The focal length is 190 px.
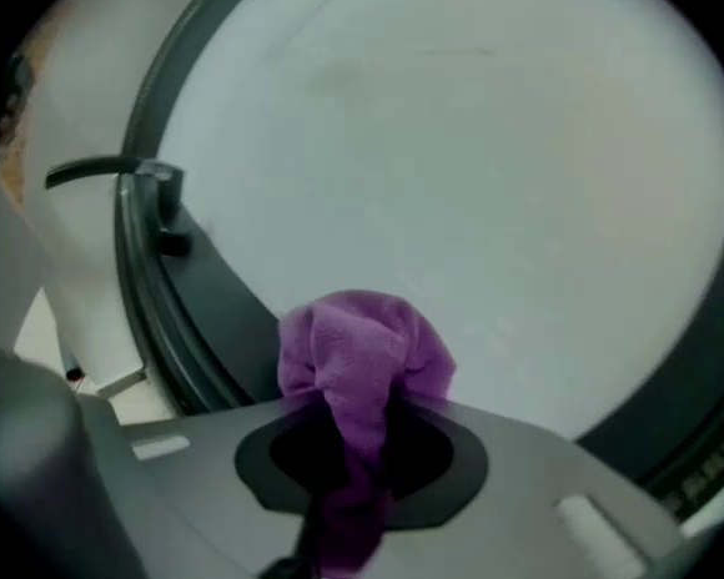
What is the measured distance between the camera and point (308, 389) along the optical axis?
0.090 m

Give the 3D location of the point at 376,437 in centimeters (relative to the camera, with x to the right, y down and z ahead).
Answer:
(0.7, 7.5, 8.0)

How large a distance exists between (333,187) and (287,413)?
13.9 cm

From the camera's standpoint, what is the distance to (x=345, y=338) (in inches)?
3.37

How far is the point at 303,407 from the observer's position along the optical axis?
71 millimetres

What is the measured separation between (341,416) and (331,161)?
0.161 m

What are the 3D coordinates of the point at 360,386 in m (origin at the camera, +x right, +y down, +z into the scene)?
(-0.001, 0.045, 0.081)

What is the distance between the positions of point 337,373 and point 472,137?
15.0cm

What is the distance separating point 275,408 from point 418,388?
0.071 meters

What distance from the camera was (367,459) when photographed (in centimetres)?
7.8

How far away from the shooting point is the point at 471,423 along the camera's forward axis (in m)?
0.055

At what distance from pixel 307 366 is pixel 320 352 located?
0.051ft

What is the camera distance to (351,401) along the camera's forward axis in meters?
0.080

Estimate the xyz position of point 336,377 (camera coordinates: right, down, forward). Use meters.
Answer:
(-0.012, 0.041, 0.082)

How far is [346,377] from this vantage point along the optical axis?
8.1 centimetres

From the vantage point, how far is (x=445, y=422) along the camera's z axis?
5.9 centimetres

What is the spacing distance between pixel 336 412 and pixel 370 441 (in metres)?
0.024

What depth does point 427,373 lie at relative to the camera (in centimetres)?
9.3
